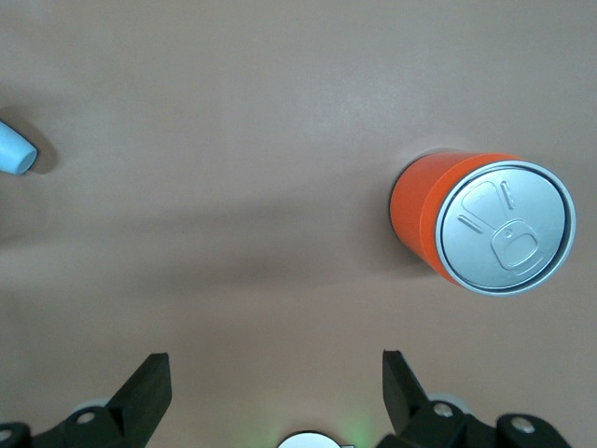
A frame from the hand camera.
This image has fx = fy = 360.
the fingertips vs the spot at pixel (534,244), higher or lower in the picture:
lower
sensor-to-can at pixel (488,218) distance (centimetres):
42.3
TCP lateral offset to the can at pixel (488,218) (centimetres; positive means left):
-23.4
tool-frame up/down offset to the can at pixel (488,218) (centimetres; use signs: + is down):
-3.7
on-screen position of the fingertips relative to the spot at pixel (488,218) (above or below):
below
